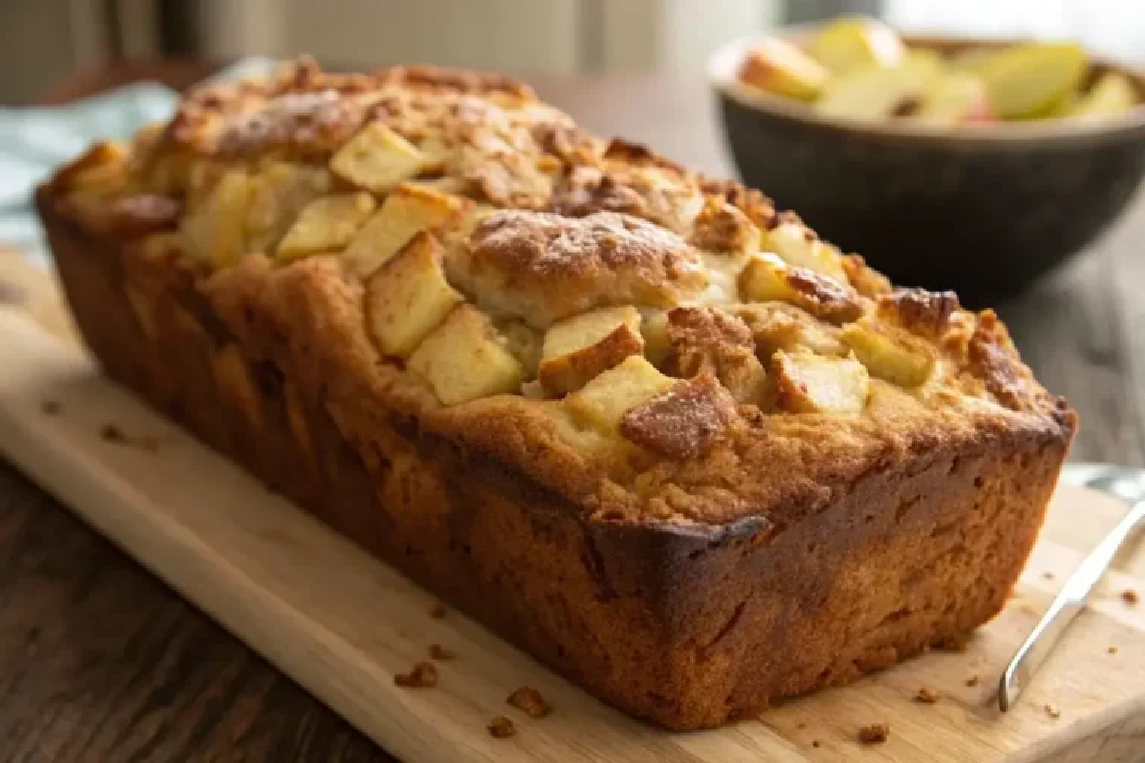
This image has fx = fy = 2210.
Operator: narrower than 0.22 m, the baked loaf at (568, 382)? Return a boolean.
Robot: True
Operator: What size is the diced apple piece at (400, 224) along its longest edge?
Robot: Approx. 0.027 m.
